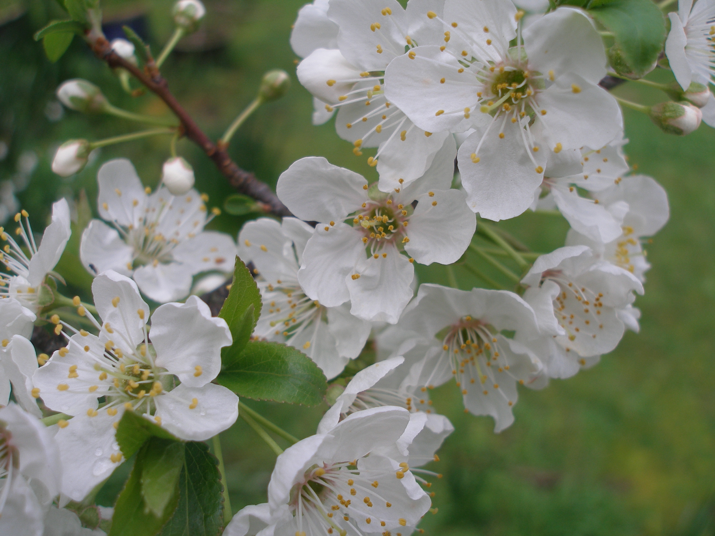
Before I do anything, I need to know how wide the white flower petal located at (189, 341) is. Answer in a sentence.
The real-world width of the white flower petal located at (189, 341) is close to 1.0 cm.

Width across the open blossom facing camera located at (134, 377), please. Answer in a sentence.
The open blossom facing camera located at (134, 377) is approximately 2.4 cm in width.

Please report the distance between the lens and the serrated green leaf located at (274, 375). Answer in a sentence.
The photo places the serrated green leaf located at (274, 375) at a depth of 9.0 cm.

